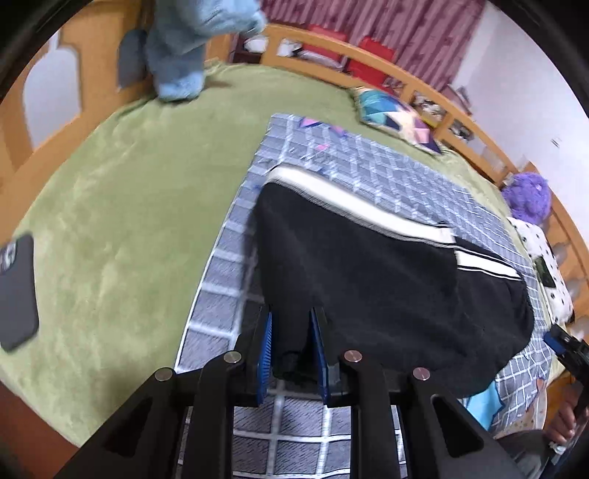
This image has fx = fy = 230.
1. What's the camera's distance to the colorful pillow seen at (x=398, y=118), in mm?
The depth is 614 millimeters.
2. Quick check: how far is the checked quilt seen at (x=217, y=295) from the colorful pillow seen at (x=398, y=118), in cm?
Around 79.4 centimeters, point to point.
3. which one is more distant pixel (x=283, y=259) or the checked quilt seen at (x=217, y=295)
The checked quilt seen at (x=217, y=295) is further away.
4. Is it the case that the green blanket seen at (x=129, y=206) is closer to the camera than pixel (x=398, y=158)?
yes
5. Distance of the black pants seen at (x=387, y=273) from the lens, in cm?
Somewhere near 23.0 centimeters.
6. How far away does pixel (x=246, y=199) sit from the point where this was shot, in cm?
It's roughly 26.9 centimeters from the lens.
